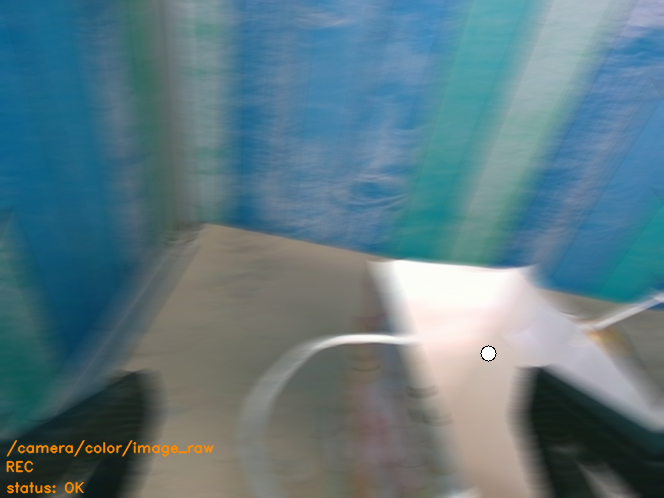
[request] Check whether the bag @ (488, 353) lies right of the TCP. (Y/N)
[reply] Y
